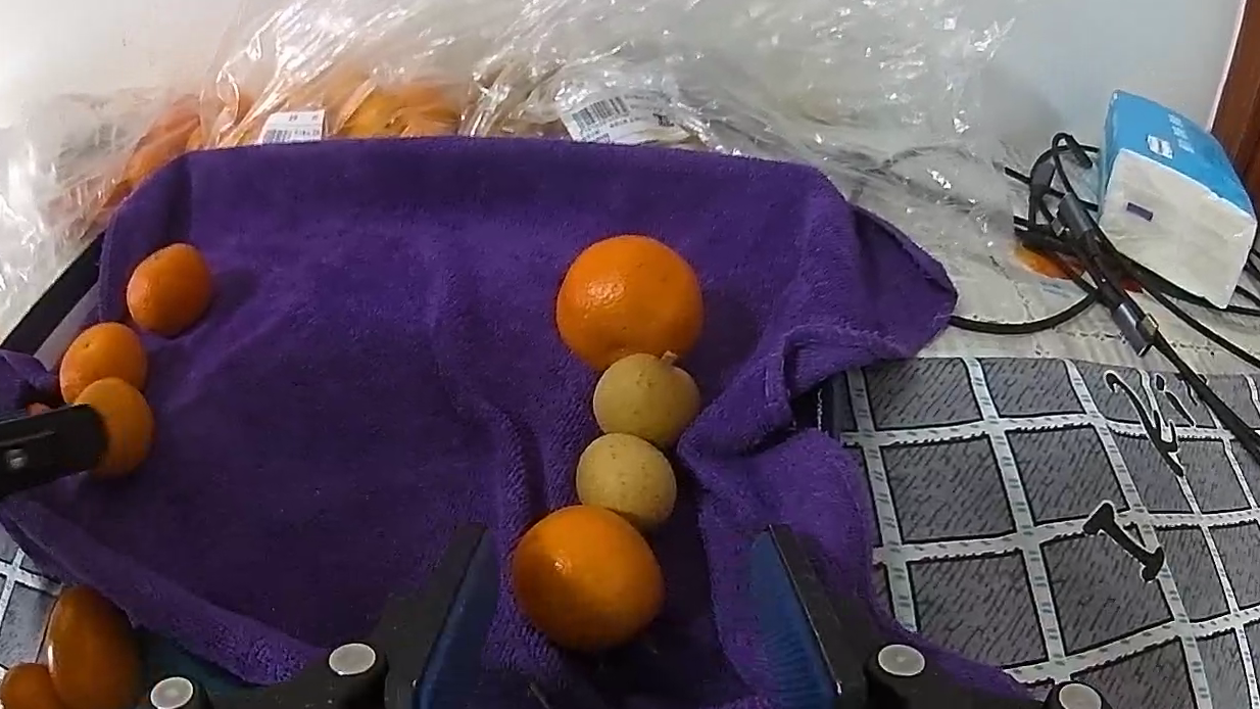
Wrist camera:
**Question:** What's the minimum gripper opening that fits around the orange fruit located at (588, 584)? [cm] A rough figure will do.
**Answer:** 3 centimeters

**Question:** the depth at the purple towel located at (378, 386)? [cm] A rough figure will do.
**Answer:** 19 centimeters

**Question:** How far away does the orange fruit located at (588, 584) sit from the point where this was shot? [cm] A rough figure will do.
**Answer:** 12 centimeters

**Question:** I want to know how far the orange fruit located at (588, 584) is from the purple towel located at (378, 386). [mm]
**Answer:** 107 millimeters

